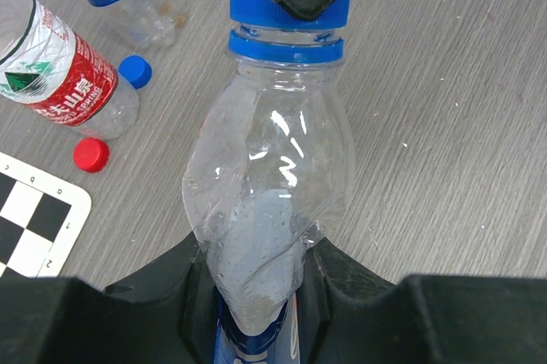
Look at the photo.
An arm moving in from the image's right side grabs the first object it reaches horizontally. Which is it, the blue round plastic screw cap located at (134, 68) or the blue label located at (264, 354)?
The blue label

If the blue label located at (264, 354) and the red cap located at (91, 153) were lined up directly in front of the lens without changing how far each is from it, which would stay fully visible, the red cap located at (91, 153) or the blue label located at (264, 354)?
The blue label

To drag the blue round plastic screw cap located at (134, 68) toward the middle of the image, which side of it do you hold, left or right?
Right

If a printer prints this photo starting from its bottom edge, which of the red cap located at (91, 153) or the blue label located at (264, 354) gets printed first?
The blue label

